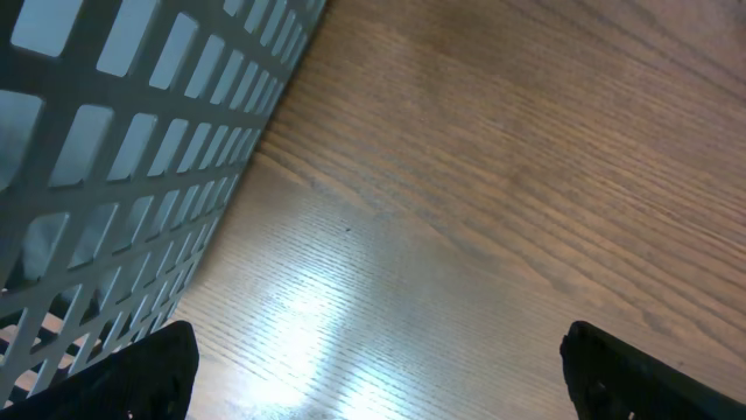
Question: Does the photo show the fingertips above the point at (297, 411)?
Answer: yes

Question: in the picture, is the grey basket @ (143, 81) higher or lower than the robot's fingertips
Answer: higher

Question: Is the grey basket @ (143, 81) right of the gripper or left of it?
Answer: left

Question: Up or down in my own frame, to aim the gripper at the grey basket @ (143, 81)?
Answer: up

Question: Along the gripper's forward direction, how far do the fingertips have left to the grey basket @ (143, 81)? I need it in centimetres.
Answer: 5.8

